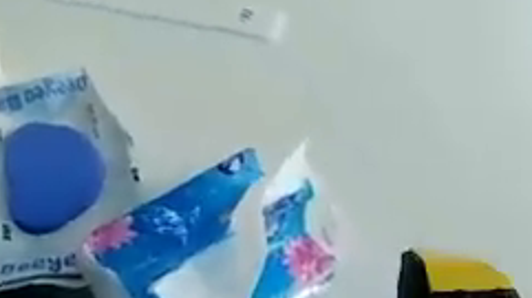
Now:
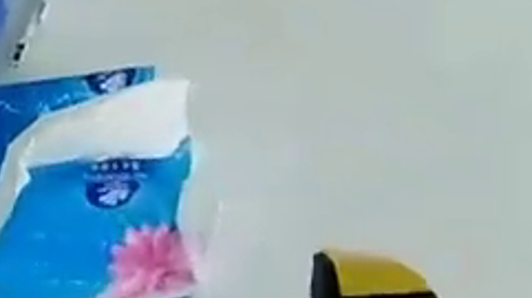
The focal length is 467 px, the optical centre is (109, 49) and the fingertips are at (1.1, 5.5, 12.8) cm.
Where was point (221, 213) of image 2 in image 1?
[334, 211]
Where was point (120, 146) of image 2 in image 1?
[284, 191]
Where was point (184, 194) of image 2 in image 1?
[307, 210]
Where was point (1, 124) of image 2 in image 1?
[170, 221]
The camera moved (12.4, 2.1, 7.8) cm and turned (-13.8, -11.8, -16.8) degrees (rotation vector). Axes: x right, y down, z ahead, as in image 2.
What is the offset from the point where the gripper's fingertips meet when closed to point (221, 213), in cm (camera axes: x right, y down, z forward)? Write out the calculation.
Match in image 1: (334, 211)
Lens distortion: too large to triangulate
Depth ≈ 20.7 cm
Right of the camera ≈ 5.3 cm
Down from the camera ≈ 7.7 cm
Offset = (right, down, depth) - fingertips = (5.3, 7.7, 20.7) - (1.1, 5.5, 12.8) = (4.2, 2.2, 7.9) cm
If I closed now, would that point be between the fingertips? no
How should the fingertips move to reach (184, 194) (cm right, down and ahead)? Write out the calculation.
Match in image 1: (307, 210)
Lens distortion: too large to triangulate
Depth ≈ 18.5 cm
Right of the camera ≈ 3.1 cm
Down from the camera ≈ 6.0 cm
Offset = (right, down, depth) - fingertips = (3.1, 6.0, 18.5) - (1.1, 5.5, 12.8) = (2.0, 0.5, 5.7) cm
If I closed now, would that point be between the fingertips? no
